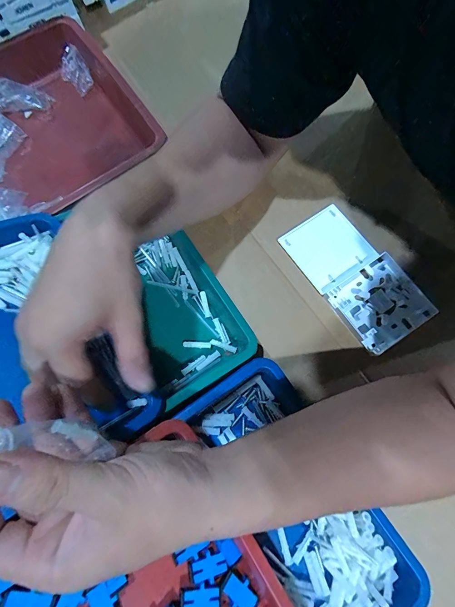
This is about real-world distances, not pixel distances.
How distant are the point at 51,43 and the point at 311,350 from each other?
1.762ft

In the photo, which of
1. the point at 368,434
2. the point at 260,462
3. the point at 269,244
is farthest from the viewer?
the point at 269,244

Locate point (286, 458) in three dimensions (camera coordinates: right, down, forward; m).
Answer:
(0.040, 0.105, 0.200)

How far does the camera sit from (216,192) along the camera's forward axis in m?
0.288

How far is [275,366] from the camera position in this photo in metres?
0.289

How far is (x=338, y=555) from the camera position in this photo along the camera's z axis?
263mm

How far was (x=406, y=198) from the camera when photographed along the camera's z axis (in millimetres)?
365

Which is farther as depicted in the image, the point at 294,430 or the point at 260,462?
the point at 294,430

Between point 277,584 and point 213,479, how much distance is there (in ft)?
0.515

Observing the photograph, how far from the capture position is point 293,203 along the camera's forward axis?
1.244 ft

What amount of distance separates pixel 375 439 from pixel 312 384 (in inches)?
4.25

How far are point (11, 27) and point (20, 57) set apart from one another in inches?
1.20

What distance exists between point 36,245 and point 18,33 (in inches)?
12.58

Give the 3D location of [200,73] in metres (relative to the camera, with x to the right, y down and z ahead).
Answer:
(-0.046, -0.384, 0.493)

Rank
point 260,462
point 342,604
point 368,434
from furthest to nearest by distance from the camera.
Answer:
point 342,604 → point 368,434 → point 260,462

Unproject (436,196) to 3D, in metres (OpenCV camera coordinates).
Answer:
(0.252, -0.129, 0.355)

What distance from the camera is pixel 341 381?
320 mm

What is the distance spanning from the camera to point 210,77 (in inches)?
19.80

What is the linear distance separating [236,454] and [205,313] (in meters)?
0.163

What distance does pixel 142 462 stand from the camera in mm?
164

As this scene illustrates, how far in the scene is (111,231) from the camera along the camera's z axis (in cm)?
20.6

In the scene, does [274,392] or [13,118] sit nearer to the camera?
[274,392]

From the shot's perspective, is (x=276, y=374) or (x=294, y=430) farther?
(x=276, y=374)
